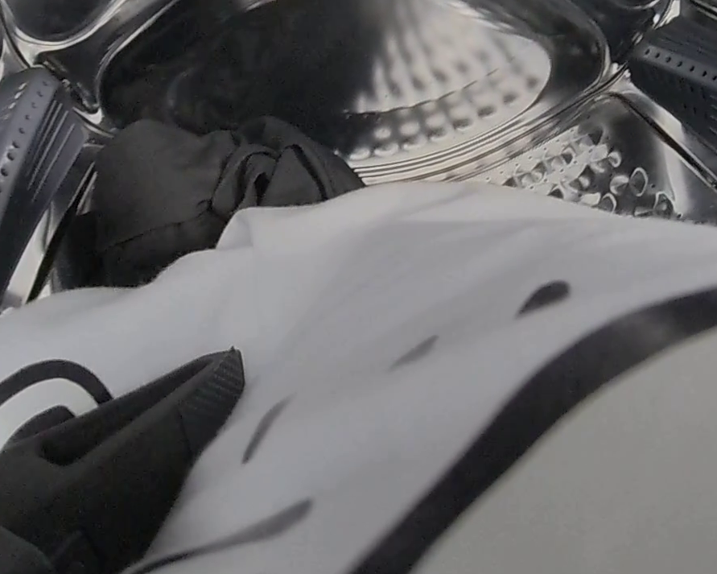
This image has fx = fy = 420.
Prompt: The spot at pixel 580,137 or the spot at pixel 673,1: which one is nearer the camera?
Response: spot at pixel 673,1

Prompt: does the camera sit more than 20 in from the spot at pixel 480,172
(yes/no)
Response: No

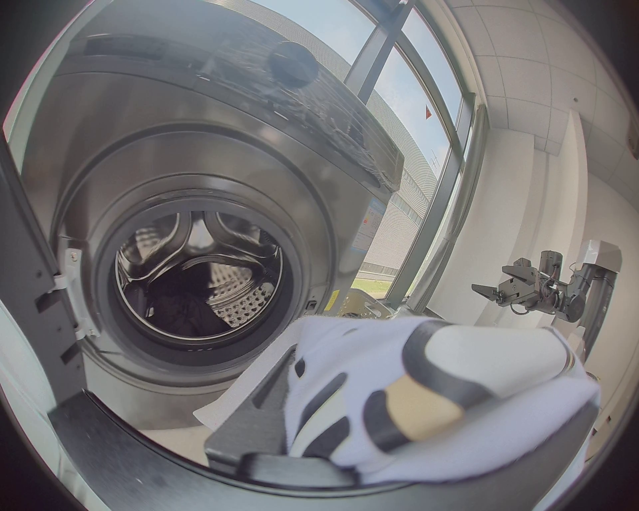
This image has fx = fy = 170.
Prompt: The spot at pixel 352,298 or the spot at pixel 196,339: which one is nearer the camera?
Response: spot at pixel 196,339

Prompt: does the camera sit more than 2 in from the spot at pixel 178,126
(yes/no)
Response: Yes

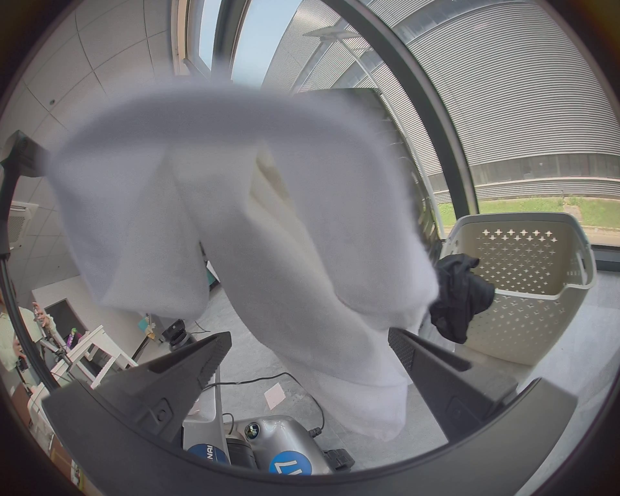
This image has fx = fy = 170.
Prompt: The spot at pixel 451,324 or the spot at pixel 403,117: which one is nearer the camera?
Response: spot at pixel 451,324

Prompt: does the camera sit more than 20 in from the spot at pixel 459,304
(yes/no)
Response: No

